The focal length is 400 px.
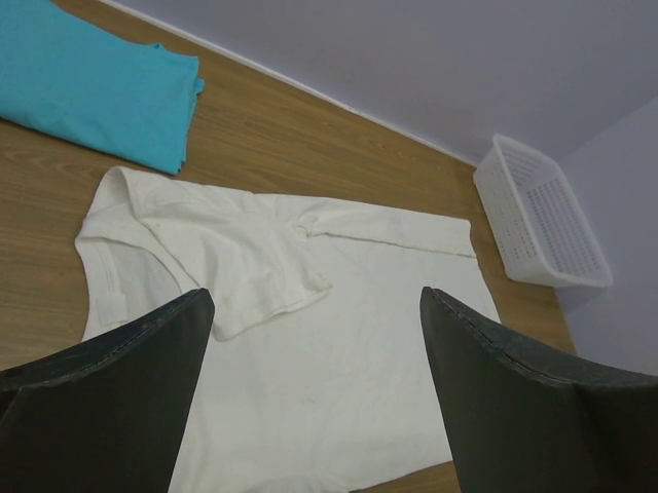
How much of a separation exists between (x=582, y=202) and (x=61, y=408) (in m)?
1.084

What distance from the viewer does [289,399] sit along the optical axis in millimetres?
469

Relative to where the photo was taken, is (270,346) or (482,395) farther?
(270,346)

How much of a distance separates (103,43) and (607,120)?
3.238ft

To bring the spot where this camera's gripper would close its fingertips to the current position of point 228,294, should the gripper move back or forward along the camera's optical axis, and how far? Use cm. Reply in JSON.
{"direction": "forward", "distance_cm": 32.8}

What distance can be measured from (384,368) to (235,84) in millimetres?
505

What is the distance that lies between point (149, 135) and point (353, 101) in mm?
433

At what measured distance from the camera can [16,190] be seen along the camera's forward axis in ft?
1.368

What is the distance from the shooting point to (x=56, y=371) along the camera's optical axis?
7.5 cm

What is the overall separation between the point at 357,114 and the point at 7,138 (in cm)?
57.1

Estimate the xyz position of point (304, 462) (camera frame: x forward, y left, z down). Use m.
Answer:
(0.446, 0.030, 0.235)

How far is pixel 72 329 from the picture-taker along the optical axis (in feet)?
1.274

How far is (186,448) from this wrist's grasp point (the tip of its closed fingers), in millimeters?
325

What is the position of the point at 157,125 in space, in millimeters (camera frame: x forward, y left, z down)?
(520, 226, -165)

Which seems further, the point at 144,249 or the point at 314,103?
the point at 314,103

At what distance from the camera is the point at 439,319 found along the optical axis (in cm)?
12.8

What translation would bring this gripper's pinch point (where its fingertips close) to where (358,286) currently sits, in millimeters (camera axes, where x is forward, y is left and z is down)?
(451, -45, 34)

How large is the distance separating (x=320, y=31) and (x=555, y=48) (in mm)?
428

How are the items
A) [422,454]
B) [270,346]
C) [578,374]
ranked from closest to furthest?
1. [578,374]
2. [270,346]
3. [422,454]

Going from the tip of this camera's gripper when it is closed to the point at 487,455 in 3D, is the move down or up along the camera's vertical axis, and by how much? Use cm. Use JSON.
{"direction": "down", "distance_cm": 3.0}

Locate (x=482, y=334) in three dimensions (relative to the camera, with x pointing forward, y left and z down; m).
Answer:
(0.097, -0.037, 0.020)

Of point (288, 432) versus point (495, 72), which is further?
point (495, 72)

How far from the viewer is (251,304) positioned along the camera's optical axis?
48.9 cm

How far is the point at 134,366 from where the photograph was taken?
0.304ft

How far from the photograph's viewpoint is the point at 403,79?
767mm

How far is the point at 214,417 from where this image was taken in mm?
416

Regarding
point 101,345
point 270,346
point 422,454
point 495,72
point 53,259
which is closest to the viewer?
point 101,345
